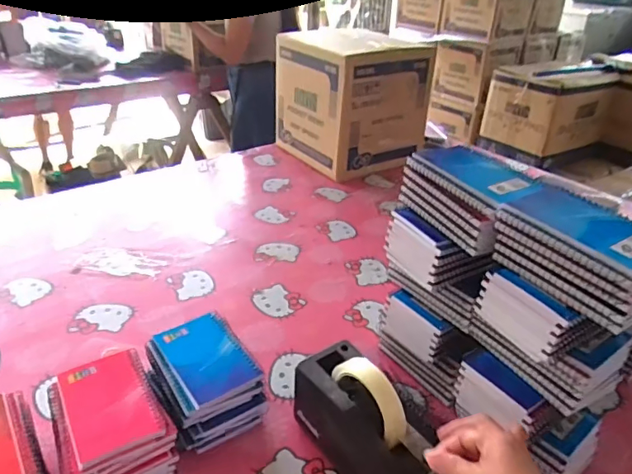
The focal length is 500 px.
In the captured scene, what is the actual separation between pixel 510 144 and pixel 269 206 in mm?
1490

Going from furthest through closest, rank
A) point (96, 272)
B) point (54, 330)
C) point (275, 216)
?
point (275, 216) > point (96, 272) > point (54, 330)

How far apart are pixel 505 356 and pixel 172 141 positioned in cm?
230.3

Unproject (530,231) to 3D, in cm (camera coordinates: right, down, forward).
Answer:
(19.7, -0.5, 45.6)

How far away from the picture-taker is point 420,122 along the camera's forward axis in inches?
49.87

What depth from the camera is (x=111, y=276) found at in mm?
838

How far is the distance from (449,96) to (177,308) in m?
2.067

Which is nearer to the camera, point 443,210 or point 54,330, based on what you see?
point 443,210

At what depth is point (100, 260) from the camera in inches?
34.41

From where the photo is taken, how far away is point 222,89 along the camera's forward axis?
220.6cm

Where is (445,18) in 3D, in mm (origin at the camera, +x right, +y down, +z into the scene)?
(614, -1031, 2354)

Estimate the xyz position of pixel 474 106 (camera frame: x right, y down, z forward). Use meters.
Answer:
(0.752, -0.623, 2.373)

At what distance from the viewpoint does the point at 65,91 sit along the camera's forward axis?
1848 mm

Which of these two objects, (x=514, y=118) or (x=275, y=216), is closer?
(x=275, y=216)

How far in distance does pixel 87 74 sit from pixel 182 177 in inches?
42.12

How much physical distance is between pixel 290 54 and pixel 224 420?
93.6cm

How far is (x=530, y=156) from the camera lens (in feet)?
6.963

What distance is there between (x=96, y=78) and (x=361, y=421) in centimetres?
198.2

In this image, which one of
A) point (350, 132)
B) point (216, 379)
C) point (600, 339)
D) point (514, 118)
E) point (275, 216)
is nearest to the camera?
point (600, 339)

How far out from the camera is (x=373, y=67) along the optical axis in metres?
1.110

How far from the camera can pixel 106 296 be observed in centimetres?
79.4

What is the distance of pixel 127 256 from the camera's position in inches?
35.10

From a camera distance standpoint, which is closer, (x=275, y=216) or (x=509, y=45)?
(x=275, y=216)
